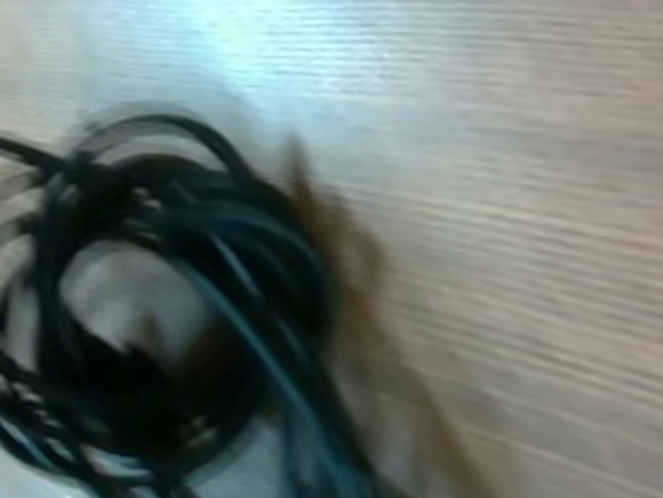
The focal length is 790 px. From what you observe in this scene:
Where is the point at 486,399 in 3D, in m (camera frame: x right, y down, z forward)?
(0.037, 0.037, 0.211)

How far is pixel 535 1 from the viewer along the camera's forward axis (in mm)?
199

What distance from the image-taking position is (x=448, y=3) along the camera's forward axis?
0.683ft

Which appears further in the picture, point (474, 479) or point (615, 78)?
point (474, 479)

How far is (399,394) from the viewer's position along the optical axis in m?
0.22

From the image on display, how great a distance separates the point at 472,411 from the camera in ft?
0.70

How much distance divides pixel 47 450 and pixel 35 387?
22mm

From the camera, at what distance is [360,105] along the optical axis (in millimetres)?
221

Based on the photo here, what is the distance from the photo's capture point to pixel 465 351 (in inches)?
8.34

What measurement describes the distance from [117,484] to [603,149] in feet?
0.52

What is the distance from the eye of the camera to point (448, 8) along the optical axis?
0.21 metres

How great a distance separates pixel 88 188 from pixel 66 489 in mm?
124

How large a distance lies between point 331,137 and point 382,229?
30mm

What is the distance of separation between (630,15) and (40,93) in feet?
0.64

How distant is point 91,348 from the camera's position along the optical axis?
0.23 metres

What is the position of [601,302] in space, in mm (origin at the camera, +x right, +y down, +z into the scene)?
(59, 12, 198)

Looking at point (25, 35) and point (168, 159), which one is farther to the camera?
point (25, 35)

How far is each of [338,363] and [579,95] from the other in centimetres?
9.2

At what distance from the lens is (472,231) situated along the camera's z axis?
0.21 metres

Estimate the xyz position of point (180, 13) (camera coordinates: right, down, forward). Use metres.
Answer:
(-0.048, -0.076, 0.247)

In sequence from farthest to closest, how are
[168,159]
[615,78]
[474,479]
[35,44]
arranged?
1. [35,44]
2. [168,159]
3. [474,479]
4. [615,78]

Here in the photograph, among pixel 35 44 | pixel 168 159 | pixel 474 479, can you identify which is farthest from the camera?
pixel 35 44

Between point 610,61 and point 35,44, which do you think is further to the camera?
point 35,44
